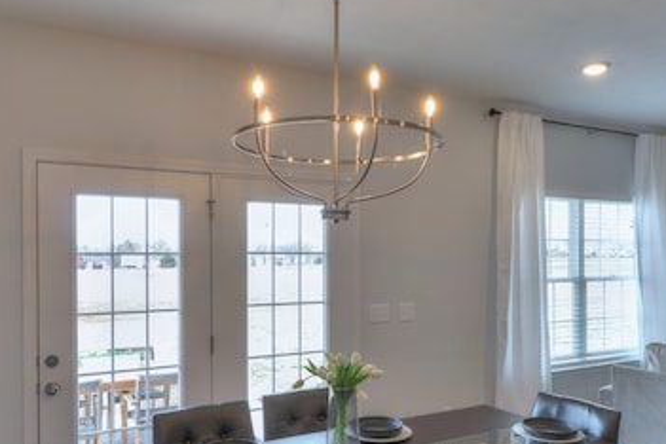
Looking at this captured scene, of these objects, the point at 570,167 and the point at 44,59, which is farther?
the point at 570,167

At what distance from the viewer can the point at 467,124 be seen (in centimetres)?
436

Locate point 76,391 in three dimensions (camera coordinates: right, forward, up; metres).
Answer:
(-1.34, 2.89, -0.89)

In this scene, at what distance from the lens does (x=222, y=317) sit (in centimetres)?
329

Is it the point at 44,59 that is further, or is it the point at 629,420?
the point at 629,420

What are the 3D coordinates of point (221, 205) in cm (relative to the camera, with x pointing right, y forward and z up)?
(-65, 335, 8)

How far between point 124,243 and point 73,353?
0.63 metres

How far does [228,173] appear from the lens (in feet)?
11.1

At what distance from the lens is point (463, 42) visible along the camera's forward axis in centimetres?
329

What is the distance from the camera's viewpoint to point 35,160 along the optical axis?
2910mm

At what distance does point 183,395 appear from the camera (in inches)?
123

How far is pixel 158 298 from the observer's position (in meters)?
3.12

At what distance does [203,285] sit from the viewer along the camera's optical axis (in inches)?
128

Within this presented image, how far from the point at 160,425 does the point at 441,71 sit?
271 centimetres

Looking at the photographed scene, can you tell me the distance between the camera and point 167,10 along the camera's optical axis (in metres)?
2.85

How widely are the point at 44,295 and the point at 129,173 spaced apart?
769 millimetres

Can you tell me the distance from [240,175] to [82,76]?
37.9 inches

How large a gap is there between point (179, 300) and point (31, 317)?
0.74 m

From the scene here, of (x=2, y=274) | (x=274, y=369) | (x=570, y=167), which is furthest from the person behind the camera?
(x=570, y=167)

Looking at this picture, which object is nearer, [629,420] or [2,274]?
[2,274]

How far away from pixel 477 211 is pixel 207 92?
215 centimetres

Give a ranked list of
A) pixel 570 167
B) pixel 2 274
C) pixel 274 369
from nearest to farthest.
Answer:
1. pixel 2 274
2. pixel 274 369
3. pixel 570 167

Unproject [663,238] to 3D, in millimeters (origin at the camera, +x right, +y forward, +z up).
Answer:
(3026, 5326, -167)
